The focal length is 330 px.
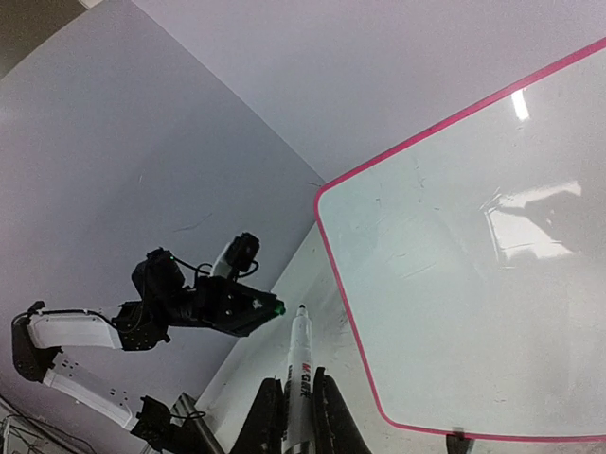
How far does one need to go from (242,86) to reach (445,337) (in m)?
0.81

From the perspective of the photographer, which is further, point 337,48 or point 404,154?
point 337,48

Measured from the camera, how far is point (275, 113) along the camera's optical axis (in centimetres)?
86.5

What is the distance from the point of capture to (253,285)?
879mm

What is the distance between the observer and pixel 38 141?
0.61 meters

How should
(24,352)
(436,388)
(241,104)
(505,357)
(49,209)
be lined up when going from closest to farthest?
(505,357) → (436,388) → (24,352) → (49,209) → (241,104)

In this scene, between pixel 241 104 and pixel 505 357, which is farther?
pixel 241 104

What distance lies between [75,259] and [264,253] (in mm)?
504

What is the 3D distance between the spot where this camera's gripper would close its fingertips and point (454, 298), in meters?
0.20

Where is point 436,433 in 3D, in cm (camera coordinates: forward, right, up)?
(26.7, 14.4, -21.0)

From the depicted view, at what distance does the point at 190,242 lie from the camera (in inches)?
31.66

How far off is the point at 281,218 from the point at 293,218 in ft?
0.13

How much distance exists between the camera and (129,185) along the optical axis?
734 millimetres

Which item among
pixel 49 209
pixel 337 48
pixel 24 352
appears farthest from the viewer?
pixel 49 209

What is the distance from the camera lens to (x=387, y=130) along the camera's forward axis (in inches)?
27.49

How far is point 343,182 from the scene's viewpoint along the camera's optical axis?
0.30 metres

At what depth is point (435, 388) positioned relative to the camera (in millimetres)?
266

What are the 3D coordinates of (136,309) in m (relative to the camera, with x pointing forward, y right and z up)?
(0.452, -0.245, -0.125)

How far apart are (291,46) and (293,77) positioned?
88 mm

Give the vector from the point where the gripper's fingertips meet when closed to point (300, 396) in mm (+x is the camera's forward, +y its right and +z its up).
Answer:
(-8, -1, 2)

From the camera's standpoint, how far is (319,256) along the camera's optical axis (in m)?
0.80

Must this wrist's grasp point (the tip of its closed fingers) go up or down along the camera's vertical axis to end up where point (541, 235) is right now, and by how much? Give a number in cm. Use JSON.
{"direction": "up", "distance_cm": 4.7}

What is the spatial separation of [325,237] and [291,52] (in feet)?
1.67

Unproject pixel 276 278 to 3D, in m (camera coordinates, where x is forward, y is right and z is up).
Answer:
(0.915, -0.053, -0.142)

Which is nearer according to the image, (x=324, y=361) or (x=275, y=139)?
(x=324, y=361)

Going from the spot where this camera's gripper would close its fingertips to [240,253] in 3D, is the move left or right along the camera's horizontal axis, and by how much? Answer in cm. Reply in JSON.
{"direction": "left", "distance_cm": 8.1}

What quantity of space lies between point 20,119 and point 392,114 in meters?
0.90
